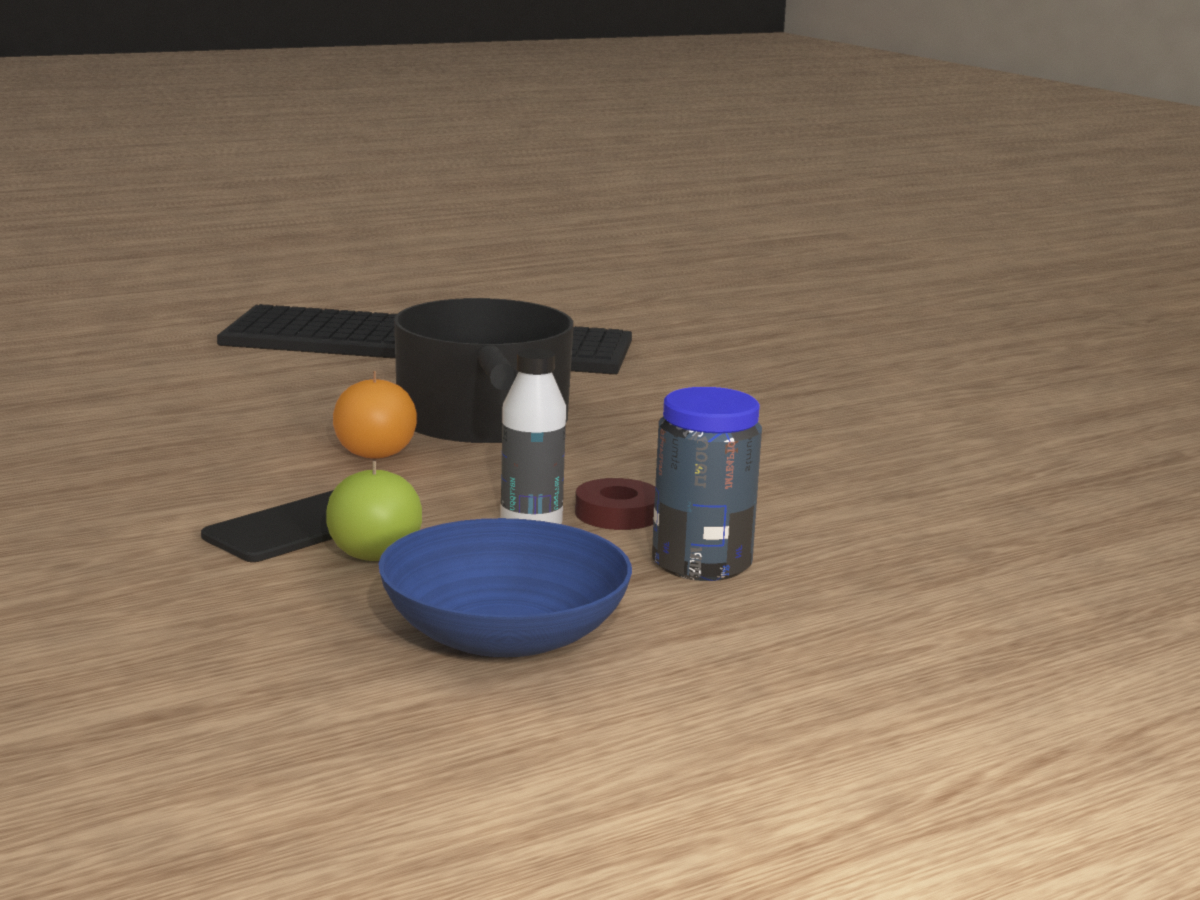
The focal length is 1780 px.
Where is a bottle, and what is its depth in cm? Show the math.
Position in the image: (533, 441)
Edge pixels: (502, 435), (564, 436)
Apparent size = sqrt((564 - 502)^2 + (436 - 435)^2) = 62 px
True size: about 5.0 cm
Distance = focal length * true size / apparent size = 1780 * 5.0 / 62 = 143.5 cm
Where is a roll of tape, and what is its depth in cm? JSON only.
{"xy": [615, 503], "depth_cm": 145.4}
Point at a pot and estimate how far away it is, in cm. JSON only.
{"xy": [457, 369], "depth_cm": 161.8}
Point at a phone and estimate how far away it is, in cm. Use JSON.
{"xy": [273, 529], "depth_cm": 140.1}
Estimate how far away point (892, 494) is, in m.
1.553
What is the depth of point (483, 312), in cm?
176.9
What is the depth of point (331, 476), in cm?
154.3
